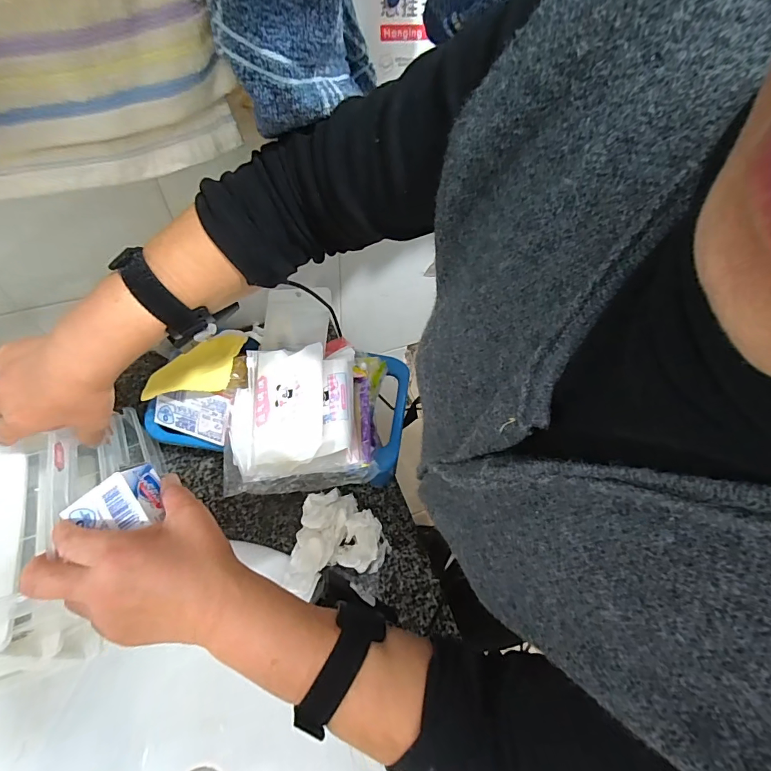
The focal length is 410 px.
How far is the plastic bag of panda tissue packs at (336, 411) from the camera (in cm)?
48.0
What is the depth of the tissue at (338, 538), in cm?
49.0
